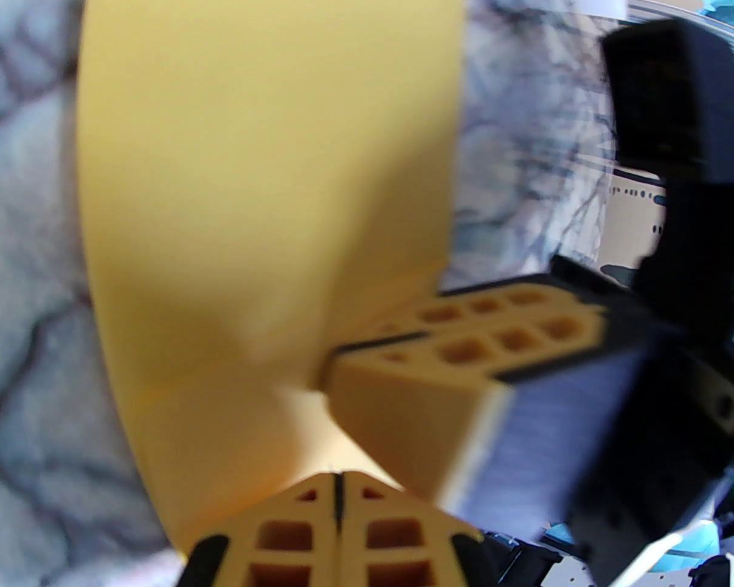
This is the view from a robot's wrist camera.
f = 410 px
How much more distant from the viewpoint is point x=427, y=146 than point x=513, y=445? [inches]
1.0 inches

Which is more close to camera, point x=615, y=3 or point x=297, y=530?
point x=297, y=530

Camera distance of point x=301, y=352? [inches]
3.4 inches

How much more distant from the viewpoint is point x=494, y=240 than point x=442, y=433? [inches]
3.1 inches

